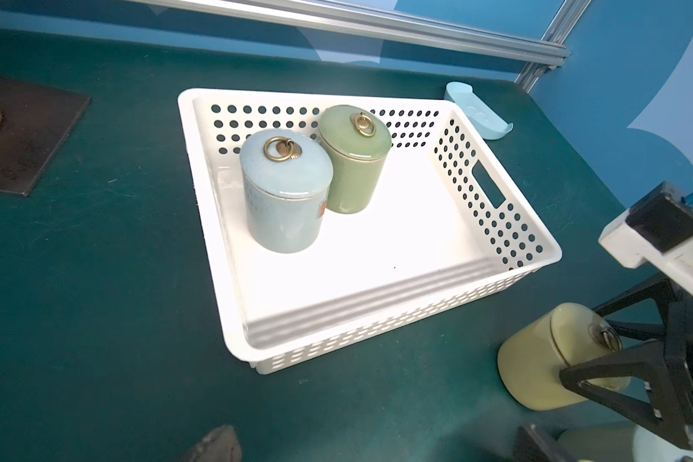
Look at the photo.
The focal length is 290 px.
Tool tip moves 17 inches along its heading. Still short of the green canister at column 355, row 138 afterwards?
no
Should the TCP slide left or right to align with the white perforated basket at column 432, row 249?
Right, I think.
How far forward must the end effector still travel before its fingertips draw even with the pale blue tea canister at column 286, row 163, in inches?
7.4 inches forward.
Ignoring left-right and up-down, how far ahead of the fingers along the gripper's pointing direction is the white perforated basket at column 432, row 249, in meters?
Approximately 0.269 meters.
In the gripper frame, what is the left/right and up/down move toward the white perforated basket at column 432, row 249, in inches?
The gripper should go 2.7 inches right and 2.3 inches down.
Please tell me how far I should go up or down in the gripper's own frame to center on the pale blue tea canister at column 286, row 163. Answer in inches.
The TCP, moving up or down in gripper coordinates to center on the pale blue tea canister at column 286, row 163, needs to go 2.0 inches up.
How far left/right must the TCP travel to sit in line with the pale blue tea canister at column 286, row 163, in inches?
My estimate is 3.0 inches left.
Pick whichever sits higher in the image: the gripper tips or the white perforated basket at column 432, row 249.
The white perforated basket at column 432, row 249 is higher in the image.
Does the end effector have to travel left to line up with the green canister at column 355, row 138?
yes
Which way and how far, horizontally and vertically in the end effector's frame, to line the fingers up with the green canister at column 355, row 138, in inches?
In the end effector's frame, pointing the fingers straight at the green canister at column 355, row 138 calls for a shift of 0.9 inches left and 2.5 inches up.
